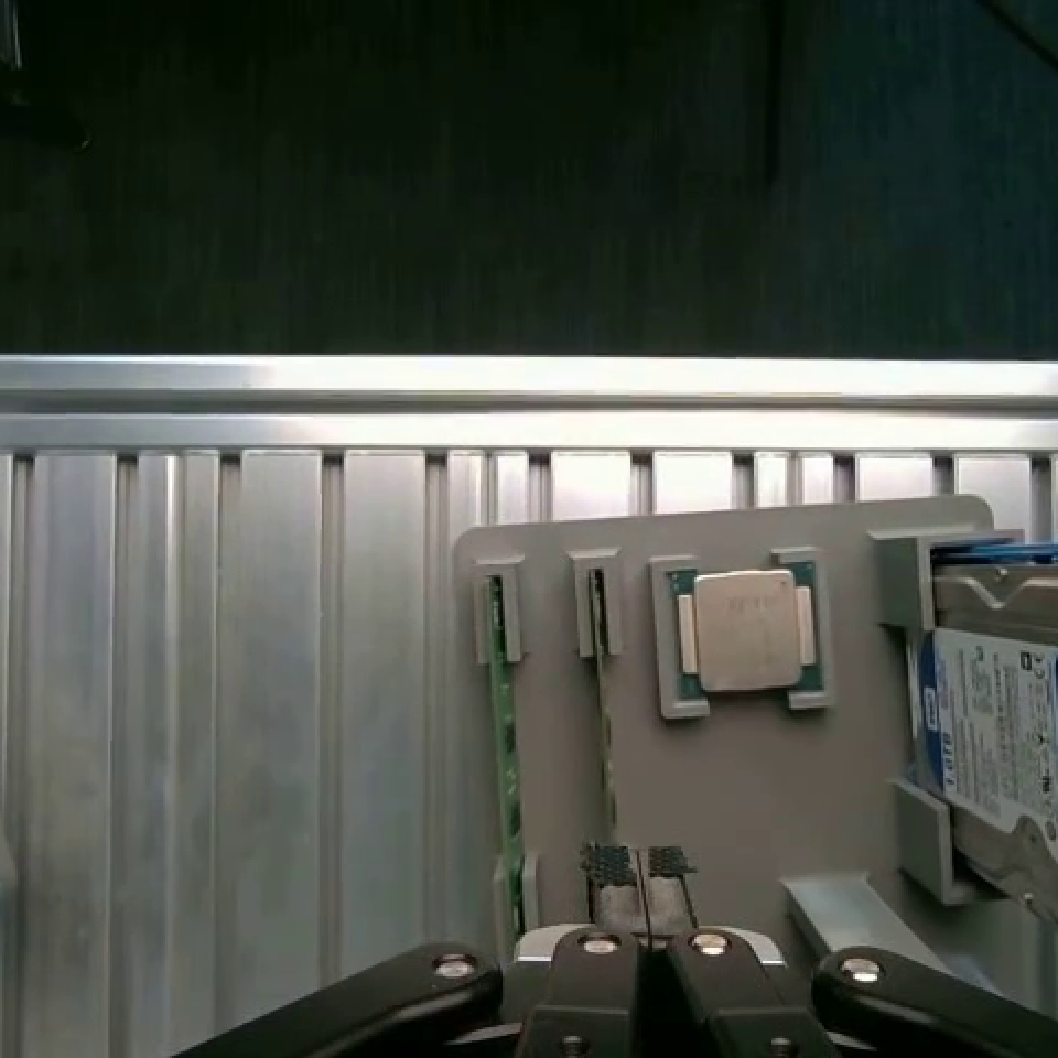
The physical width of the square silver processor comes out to 0.036 m.
